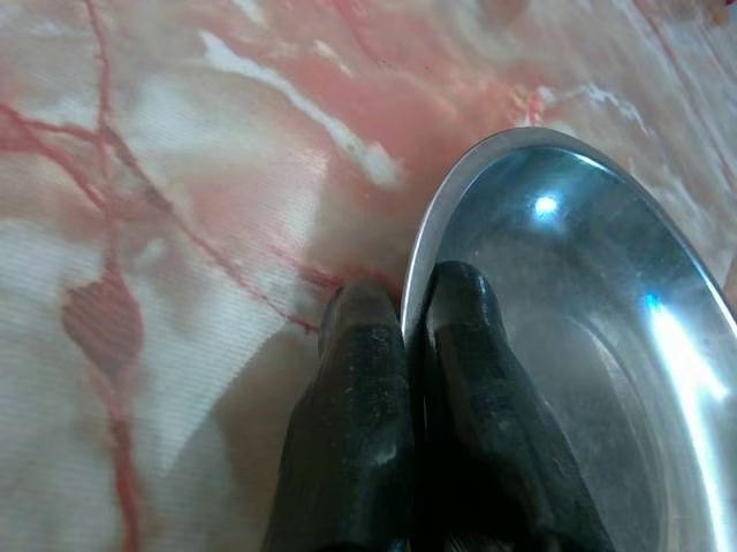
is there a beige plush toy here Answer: No.
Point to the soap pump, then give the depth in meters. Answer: I can't see the soap pump here.
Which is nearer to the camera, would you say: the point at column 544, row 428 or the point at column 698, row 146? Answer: The point at column 544, row 428.
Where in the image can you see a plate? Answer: column 575, row 346
